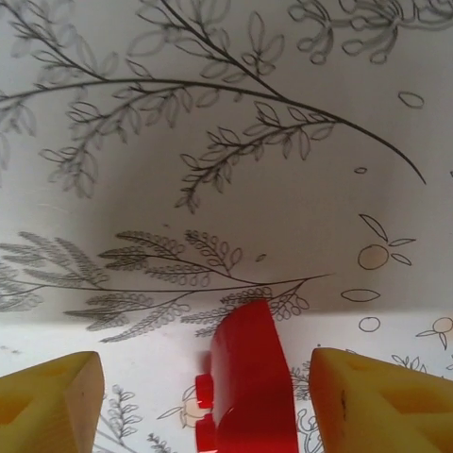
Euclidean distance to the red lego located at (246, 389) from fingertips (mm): 12
